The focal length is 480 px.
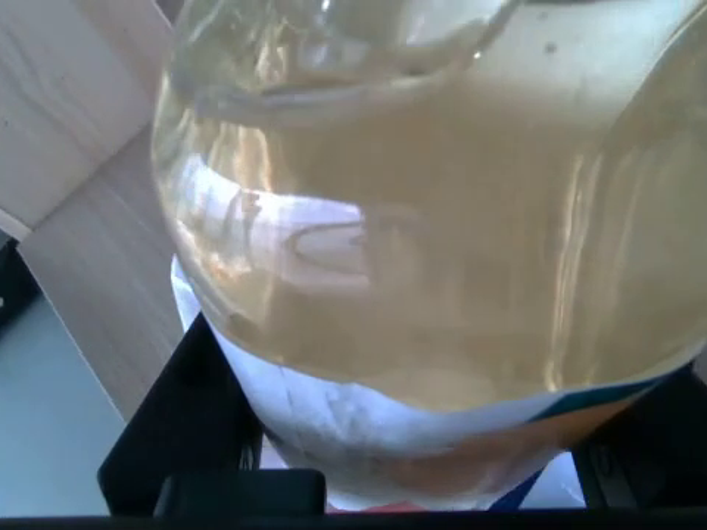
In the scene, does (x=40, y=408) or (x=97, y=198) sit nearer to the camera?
(x=97, y=198)

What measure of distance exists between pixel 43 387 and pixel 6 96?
118.3 centimetres

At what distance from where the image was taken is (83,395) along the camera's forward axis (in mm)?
1377

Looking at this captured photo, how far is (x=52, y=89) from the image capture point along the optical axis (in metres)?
0.557

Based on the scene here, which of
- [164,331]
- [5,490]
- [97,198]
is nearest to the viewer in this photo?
[164,331]

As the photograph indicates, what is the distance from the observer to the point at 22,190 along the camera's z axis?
589 mm

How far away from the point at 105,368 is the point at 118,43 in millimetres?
386

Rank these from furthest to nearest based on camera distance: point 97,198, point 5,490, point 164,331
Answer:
1. point 5,490
2. point 97,198
3. point 164,331

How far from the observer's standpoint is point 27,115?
55.5cm

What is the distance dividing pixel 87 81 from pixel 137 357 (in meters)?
0.352

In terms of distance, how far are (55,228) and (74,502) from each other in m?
0.926

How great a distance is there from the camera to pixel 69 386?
140.7 centimetres

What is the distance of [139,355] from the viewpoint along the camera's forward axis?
1.477ft

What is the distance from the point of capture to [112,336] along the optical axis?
474mm

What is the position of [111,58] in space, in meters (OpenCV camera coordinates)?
(-0.292, -0.250, 0.579)

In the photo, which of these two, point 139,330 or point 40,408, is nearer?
point 139,330

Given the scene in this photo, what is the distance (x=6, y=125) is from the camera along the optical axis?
1.798ft

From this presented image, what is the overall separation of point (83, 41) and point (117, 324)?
334mm

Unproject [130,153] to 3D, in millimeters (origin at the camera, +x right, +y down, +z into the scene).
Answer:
(-296, -149, 641)

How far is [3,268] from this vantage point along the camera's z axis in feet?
5.575

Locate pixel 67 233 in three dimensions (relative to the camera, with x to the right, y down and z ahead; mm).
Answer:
(-351, -39, 592)

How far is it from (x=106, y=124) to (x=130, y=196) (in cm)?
10.6

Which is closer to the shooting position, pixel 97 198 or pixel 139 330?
pixel 139 330
